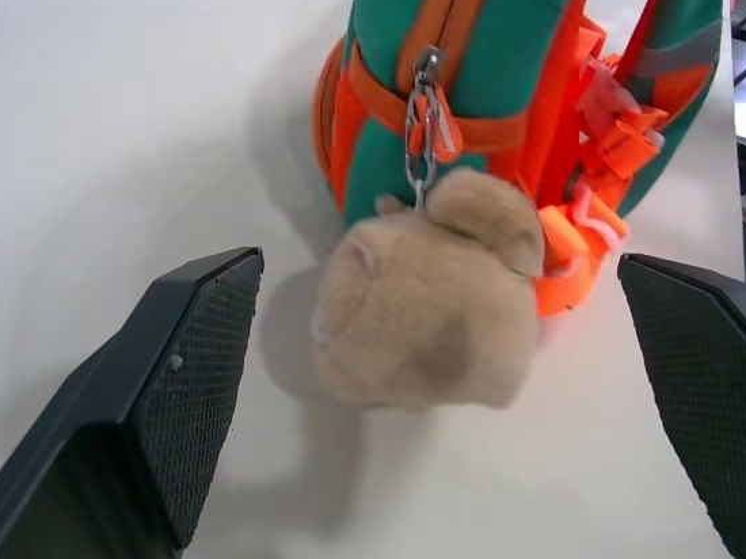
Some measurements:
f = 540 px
* **the bear at column 427, row 293 width across (inches):** 2.3
* **the bear at column 427, row 293 camera distance (inches):** 5.4
